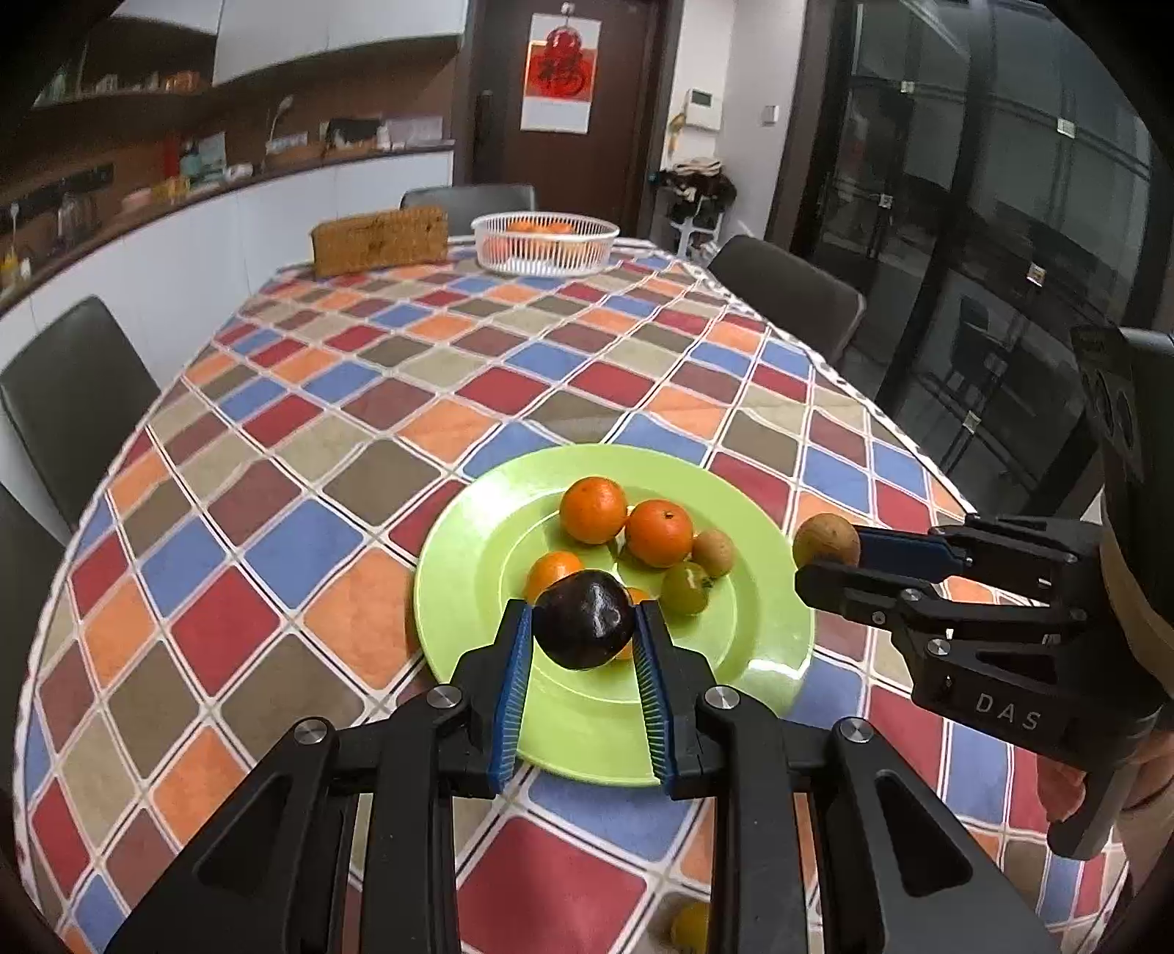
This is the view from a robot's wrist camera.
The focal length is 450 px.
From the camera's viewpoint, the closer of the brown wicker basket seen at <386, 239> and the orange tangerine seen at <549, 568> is the orange tangerine.
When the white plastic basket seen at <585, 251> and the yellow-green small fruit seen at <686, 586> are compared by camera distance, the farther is the white plastic basket.
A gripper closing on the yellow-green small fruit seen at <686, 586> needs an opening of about 0.025 m.
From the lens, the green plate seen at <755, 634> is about 0.226 m away.
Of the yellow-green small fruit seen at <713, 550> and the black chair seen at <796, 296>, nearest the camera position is the yellow-green small fruit.
